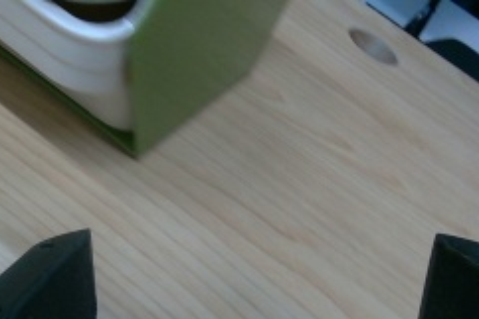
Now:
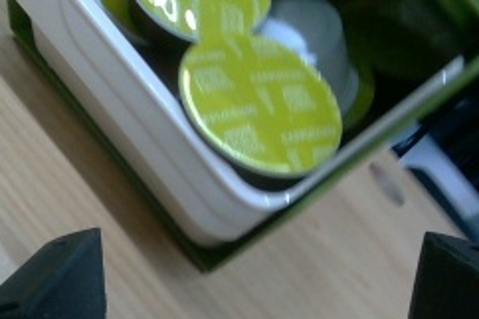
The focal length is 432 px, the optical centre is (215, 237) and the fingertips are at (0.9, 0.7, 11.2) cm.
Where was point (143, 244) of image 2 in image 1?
[58, 139]
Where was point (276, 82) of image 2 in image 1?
out of view
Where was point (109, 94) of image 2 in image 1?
out of view
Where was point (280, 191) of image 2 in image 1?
[120, 18]
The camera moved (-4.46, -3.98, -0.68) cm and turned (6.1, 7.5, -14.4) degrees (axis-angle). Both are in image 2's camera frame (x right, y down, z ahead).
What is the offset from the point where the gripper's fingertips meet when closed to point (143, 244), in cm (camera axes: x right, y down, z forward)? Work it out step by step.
Match in image 1: (58, 139)
Lens distortion: small
With the camera's turn undone = (58, 139) rotated by (-6.1, -7.5, 14.4) degrees = (21, 138)
Parallax in x = 21 − 143 = -122 px
Pixels from centre = 21 − 215 = -194 px
Depth = (focal length × move right − pixels from centre × move ahead) ÷ parallax = (432 × (-4.46) − (-194) × (-0.68)) ÷ (-122) = (-1926.72 − 131.92) ÷ (-122) = -2058.64 ÷ (-122) = 16.9 cm
Right of the camera = (x − centre x) × depth ÷ focal length = (143 − 215) × 16.9 ÷ 432 = -2.8 cm
Down from the camera = (y − centre y) × depth ÷ focal length = (244 − 237) × 16.9 ÷ 432 = 0.3 cm
From the fingertips = (right, down, depth) − fingertips = (-2.8, 0.3, 16.9) − (0.9, 0.7, 11.2) = (-3.7, -0.4, 5.7) cm
Would closing now pinch that exact spot? no
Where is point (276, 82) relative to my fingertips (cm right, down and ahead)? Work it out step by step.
Match in image 1: out of view, so can't triangulate
Depth ≈ 13.0 cm
Right of the camera = (x − centre x) × depth ÷ focal length = (276 − 215) × 13.0 ÷ 432 = 1.8 cm
Down from the camera = (y − centre y) × depth ÷ focal length = (82 − 237) × 13.0 ÷ 432 = -4.7 cm
From the fingertips = (right, down, depth) − fingertips = (1.8, -4.7, 13.0) − (0.9, 0.7, 11.2) = (0.9, -5.4, 1.8) cm
Would closing now pinch that exact spot? no
